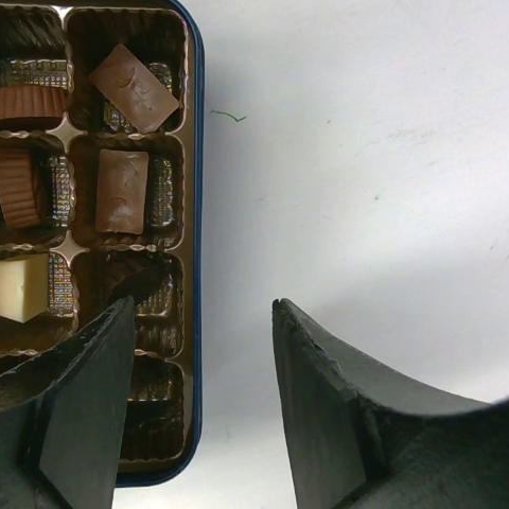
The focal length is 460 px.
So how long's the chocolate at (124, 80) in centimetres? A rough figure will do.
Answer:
3
